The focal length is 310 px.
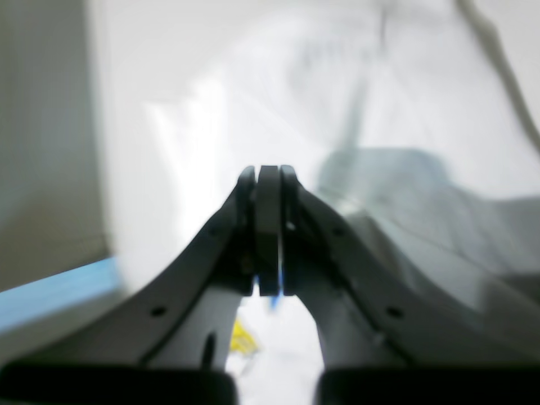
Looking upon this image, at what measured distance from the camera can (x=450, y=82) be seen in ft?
0.323

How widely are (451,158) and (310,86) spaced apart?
0.079 m

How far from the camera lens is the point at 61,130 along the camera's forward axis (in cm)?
48.0

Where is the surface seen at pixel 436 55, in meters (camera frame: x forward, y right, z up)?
(0.100, 0.057, 0.050)

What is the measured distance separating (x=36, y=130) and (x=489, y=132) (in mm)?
552

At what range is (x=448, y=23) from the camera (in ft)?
0.314

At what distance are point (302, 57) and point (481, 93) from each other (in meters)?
0.089

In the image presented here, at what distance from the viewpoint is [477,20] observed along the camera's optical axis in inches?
3.49

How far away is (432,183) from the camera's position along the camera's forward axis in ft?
0.358

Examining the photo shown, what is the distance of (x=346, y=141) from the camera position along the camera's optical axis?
139 mm

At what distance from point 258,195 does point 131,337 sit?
0.182 feet

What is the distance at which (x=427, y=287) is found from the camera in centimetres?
11.8

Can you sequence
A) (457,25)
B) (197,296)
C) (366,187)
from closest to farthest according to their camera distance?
1. (197,296)
2. (457,25)
3. (366,187)

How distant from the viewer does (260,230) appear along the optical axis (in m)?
0.092

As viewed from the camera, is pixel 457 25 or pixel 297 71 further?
pixel 297 71

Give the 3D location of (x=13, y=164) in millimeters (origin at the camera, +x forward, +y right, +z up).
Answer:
(472, -370, 55)

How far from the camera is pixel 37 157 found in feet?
1.586

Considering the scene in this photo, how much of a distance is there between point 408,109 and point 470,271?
0.063m

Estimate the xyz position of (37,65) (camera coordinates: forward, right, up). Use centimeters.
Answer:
(42.2, -30.1, 17.8)

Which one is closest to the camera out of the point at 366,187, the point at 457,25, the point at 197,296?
the point at 197,296

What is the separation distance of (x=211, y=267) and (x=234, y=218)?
0.021m

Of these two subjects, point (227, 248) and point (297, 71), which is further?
point (297, 71)

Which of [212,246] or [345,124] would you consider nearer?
[212,246]
